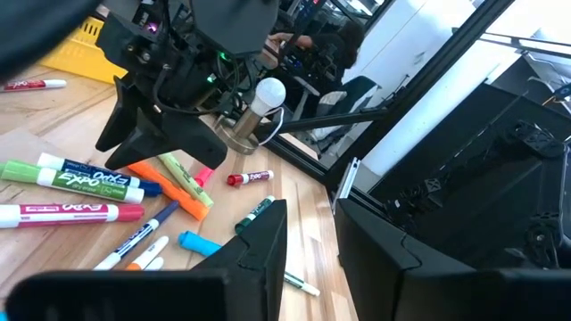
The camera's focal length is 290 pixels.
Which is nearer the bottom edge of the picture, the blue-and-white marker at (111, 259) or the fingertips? The blue-and-white marker at (111, 259).
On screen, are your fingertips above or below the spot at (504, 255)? Above.
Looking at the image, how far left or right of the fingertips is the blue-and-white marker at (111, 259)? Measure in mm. Left: 167mm.
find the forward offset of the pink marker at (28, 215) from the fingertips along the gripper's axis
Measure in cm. 10.7cm.
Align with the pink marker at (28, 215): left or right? Left.
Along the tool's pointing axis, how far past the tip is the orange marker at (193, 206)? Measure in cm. 22.8cm.
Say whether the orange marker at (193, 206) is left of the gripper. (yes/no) Yes.
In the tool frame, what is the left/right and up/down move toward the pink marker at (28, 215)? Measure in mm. Left: 221mm, down: 64mm.
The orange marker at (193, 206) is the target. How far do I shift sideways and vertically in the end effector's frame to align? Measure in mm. Left: 130mm, down: 121mm.
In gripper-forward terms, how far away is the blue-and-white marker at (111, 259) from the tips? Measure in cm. 11.4cm.
